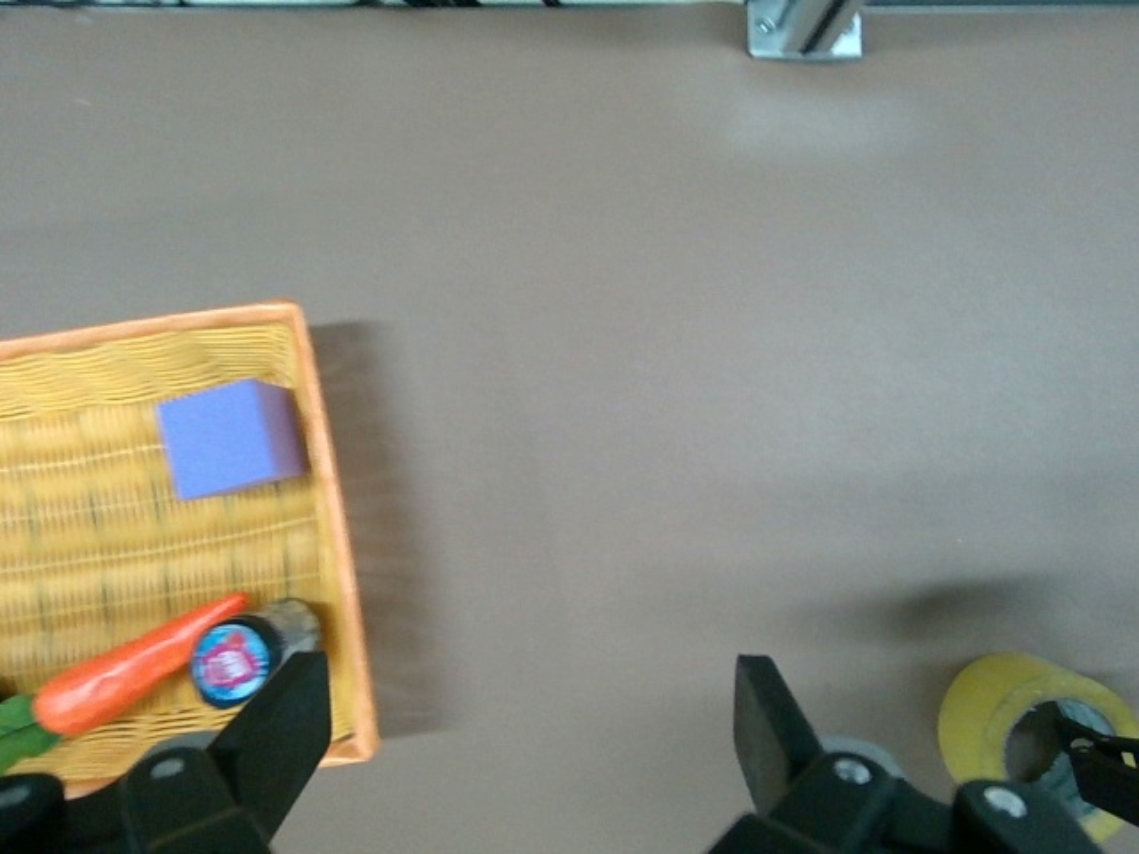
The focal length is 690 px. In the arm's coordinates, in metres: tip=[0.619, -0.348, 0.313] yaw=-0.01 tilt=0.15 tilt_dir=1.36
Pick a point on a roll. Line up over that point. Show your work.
Roll: pixel (1006, 685)
Where the gripper would land: (548, 551)
Gap right in the picture ~ 0.295 m
Gap up in the picture ~ -0.087 m
Picture right, in the arm's axes = (cos(yaw), sin(yaw)) = (cos(-0.01), sin(-0.01)) = (1.000, -0.010)
Picture up, in the arm's axes = (-sin(yaw), cos(yaw)) = (0.010, 1.000)
Move = gap right * picture right + gap up * picture up = 0.295 * (1.000, -0.010) + (-0.087) * (0.010, 1.000) = (0.294, -0.090) m
Target = tip + move = (0.619, -0.348) + (0.294, -0.090) = (0.913, -0.438) m
Distance to move = sqrt(0.294**2 + (-0.090)**2) = 0.307 m
Lined up before moving (within 0.02 m)? 0.307 >= 0.02, so no
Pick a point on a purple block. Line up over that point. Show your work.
Purple block: pixel (232, 436)
Where the gripper would land: (548, 551)
Gap right in the picture ~ -0.187 m
Gap up in the picture ~ 0.079 m
Picture right, in the arm's axes = (cos(yaw), sin(yaw)) = (cos(-0.01), sin(-0.01)) = (1.000, -0.010)
Picture up, in the arm's axes = (-sin(yaw), cos(yaw)) = (0.010, 1.000)
Move = gap right * picture right + gap up * picture up = -0.187 * (1.000, -0.010) + 0.079 * (0.010, 1.000) = (-0.186, 0.081) m
Target = tip + move = (0.619, -0.348) + (-0.186, 0.081) = (0.433, -0.267) m
Distance to move = sqrt((-0.186)**2 + 0.081**2) = 0.203 m
Lined up before moving (within 0.02 m)? 0.203 >= 0.02, so no
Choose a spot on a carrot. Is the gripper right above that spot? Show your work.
Carrot: pixel (89, 694)
Where the gripper would land: (548, 551)
Gap right in the picture ~ -0.289 m
Gap up in the picture ~ -0.081 m
Picture right, in the arm's axes = (cos(yaw), sin(yaw)) = (cos(-0.01), sin(-0.01)) = (1.000, -0.010)
Picture up, in the arm's axes = (-sin(yaw), cos(yaw)) = (0.010, 1.000)
Move = gap right * picture right + gap up * picture up = -0.289 * (1.000, -0.010) + (-0.081) * (0.010, 1.000) = (-0.290, -0.078) m
Target = tip + move = (0.619, -0.348) + (-0.290, -0.078) = (0.329, -0.426) m
Distance to move = sqrt((-0.290)**2 + (-0.078)**2) = 0.300 m
Lined up (within 0.02 m)? 0.300 >= 0.02, so no
